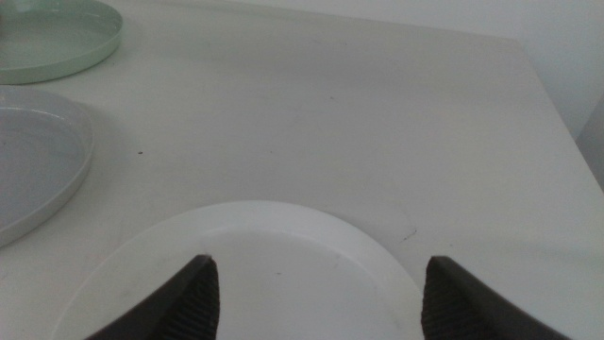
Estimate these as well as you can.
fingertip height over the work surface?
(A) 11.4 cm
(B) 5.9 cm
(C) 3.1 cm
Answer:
A
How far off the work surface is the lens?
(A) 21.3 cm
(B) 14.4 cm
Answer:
A
